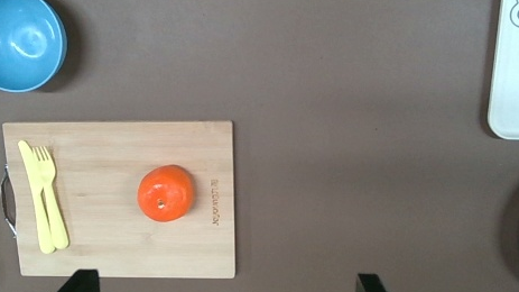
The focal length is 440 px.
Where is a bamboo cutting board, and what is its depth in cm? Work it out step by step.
Position in the image: (103, 158)
Edge pixels: (16, 201), (234, 199)
Apparent span = √((234 − 16)² + (201 − 199)²) = 218 px
Actual span ≈ 32.5 cm
Depth = focal length × actual span / apparent span = 440 × 32.5 / 218 = 65.6 cm
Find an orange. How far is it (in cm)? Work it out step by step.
Position in the image: (166, 190)
Edge pixels: (138, 193), (194, 193)
Apparent span = 194 − 138 = 56 px
Actual span ≈ 7.4 cm
Depth = focal length × actual span / apparent span = 440 × 7.4 / 56 = 58.1 cm
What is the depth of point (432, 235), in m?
0.65
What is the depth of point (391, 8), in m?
0.59
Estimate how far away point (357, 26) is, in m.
0.60
